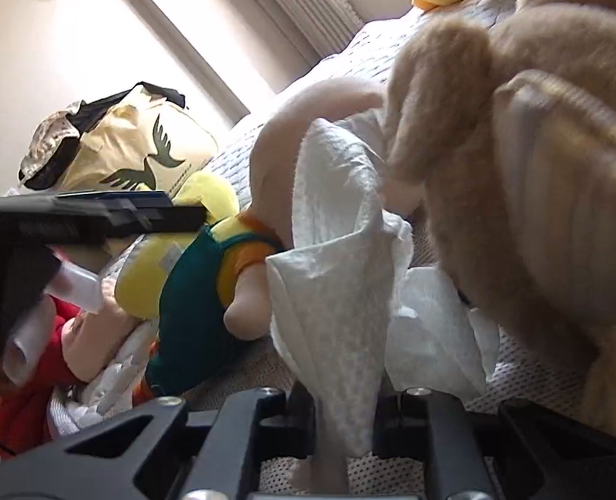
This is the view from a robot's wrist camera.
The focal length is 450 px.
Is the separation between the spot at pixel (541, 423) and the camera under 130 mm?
Yes
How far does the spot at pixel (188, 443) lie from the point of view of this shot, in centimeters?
About 8 cm
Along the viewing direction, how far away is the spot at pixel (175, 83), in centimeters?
About 196 cm
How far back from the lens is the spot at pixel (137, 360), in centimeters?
About 48 cm
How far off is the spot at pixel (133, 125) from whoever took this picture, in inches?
About 51 in
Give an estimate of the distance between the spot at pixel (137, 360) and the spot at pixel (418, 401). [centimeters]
About 45 cm
